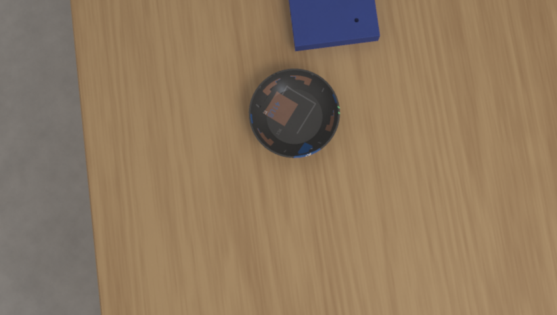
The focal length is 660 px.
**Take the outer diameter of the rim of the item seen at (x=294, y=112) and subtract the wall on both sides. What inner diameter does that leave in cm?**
8.7 centimeters

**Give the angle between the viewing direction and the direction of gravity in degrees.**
8°

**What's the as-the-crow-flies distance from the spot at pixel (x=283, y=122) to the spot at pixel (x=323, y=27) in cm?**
10.5 centimeters

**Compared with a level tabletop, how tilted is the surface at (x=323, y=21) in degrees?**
0°

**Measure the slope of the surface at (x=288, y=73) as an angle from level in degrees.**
57°

